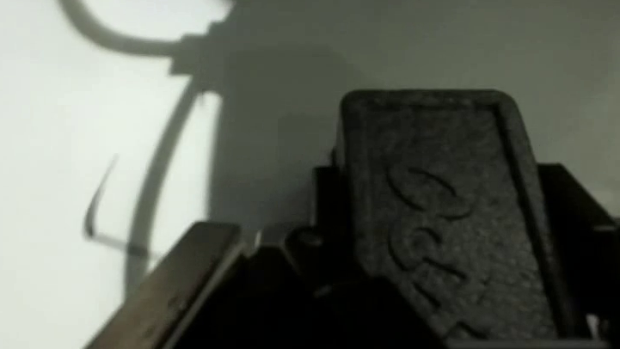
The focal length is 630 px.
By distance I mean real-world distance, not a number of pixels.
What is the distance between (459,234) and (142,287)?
0.069 metres

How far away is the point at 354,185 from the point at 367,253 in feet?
0.060

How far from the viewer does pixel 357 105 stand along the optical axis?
0.526 feet

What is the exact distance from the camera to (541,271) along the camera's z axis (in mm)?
134

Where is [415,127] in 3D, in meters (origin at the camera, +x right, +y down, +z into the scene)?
(0.027, -0.012, 0.157)

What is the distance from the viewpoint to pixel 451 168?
0.149 meters

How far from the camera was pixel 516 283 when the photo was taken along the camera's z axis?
132 mm

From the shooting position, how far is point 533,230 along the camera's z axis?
0.139 m

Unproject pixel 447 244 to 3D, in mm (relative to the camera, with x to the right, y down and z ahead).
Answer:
(30, 15, 137)

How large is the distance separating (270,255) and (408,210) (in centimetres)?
3.5

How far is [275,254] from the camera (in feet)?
0.415

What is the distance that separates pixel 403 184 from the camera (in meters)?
0.146

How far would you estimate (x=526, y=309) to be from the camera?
0.128 m

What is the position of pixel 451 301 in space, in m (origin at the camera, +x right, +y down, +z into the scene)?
(0.029, 0.026, 0.129)

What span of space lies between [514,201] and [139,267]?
0.100 meters

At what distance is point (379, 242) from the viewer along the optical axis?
0.448ft
